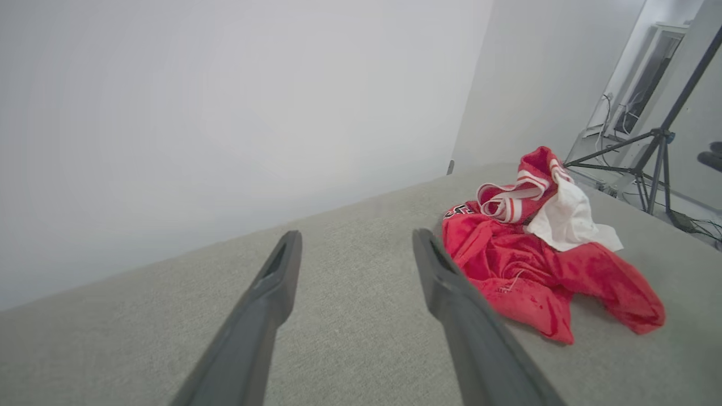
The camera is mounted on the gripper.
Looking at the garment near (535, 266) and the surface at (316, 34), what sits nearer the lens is the garment near (535, 266).
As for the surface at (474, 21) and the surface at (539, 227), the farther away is the surface at (474, 21).
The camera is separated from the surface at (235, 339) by 6.5cm.
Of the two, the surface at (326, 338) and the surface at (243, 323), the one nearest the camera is the surface at (243, 323).
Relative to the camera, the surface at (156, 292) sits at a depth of 30.0cm.
